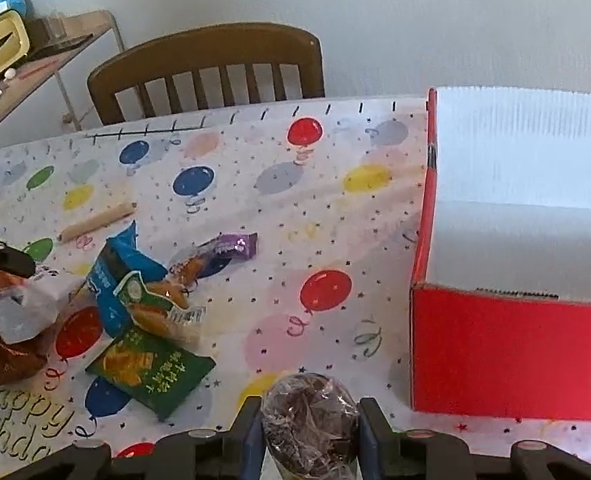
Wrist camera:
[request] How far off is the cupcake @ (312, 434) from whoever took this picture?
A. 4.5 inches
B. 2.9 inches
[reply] A
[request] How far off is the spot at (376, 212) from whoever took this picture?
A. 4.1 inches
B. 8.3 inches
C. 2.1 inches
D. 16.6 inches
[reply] D
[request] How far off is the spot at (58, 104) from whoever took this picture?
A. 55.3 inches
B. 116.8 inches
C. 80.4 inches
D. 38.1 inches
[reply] D
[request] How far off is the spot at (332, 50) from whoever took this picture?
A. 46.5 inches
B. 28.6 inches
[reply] A
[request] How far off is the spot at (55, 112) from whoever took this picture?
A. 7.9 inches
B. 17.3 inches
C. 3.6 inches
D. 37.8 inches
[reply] D
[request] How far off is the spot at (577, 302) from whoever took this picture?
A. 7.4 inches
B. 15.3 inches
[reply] A
